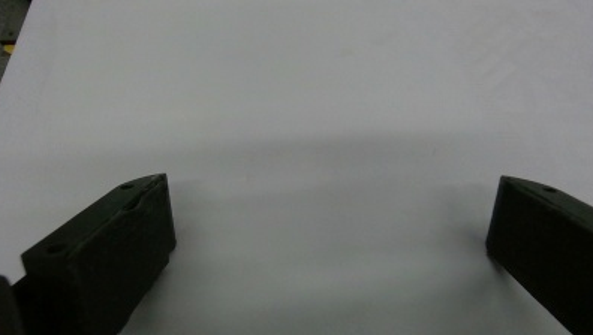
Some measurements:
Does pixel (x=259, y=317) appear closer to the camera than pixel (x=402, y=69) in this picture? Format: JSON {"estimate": true}
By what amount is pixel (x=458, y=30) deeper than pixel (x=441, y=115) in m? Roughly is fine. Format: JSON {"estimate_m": 0.02}
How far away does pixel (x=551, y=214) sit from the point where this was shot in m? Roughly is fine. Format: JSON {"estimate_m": 0.07}
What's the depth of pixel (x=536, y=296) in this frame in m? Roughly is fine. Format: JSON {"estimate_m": 0.07}
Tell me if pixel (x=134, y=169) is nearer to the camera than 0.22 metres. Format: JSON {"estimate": true}
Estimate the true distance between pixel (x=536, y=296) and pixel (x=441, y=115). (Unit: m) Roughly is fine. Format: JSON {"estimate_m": 0.07}
